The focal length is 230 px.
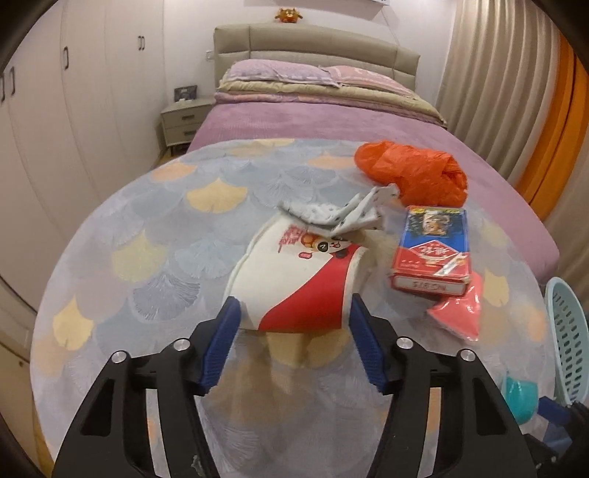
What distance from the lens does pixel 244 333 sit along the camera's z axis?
0.130m

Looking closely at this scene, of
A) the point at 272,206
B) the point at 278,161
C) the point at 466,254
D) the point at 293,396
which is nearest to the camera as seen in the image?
the point at 293,396

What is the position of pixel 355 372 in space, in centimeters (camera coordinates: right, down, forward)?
(3.6, 7.8, 11.8)

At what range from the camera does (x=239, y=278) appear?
0.124 meters

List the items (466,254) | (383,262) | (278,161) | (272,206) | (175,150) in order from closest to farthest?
(466,254), (383,262), (272,206), (278,161), (175,150)

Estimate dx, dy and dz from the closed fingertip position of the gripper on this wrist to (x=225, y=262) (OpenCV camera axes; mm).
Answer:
(-50, -21, 30)

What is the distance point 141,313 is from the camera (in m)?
0.127

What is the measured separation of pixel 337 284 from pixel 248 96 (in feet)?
4.428

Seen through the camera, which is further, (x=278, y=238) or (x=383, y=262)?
(x=383, y=262)

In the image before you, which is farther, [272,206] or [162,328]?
[272,206]

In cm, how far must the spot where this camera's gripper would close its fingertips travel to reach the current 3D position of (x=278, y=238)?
3.9

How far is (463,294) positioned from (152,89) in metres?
2.137

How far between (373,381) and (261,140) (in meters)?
0.304

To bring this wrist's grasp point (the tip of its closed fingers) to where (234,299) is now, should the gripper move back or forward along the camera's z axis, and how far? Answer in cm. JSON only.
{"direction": "back", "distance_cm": 1.9}

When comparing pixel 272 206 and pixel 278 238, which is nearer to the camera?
pixel 278 238

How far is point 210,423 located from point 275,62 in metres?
1.711

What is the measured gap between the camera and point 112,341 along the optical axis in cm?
11.0

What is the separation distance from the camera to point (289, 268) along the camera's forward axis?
0.119 metres

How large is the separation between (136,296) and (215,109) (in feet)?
4.018

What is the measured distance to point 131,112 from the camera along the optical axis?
1.039 m

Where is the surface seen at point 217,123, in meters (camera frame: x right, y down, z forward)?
(-0.345, -0.536, 0.866)

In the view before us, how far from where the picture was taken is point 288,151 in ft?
0.892

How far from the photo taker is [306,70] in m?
1.150

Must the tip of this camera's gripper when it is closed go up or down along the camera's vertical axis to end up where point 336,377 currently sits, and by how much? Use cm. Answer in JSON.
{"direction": "down", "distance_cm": 4.5}

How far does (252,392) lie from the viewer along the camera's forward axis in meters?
0.107

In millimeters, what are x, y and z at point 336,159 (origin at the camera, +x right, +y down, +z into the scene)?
(52, -105, 266)

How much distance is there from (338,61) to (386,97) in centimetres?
61.9
